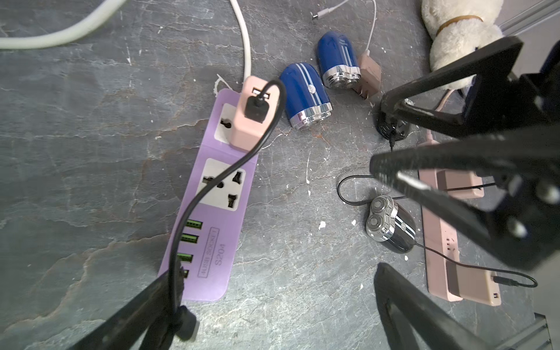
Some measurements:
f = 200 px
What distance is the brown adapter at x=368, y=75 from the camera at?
11.2 inches.
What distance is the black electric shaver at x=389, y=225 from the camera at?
9.3 inches.
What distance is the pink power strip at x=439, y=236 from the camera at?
11.6 inches.
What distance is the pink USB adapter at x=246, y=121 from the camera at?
5.2 inches.
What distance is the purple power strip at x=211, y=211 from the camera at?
6.0 inches.
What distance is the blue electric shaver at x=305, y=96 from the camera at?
8.6 inches.
